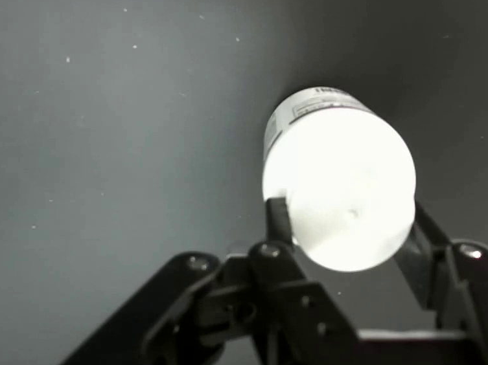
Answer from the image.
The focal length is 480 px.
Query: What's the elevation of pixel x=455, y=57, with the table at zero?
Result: 0.0 centimetres.
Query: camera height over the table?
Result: 24.5 centimetres.
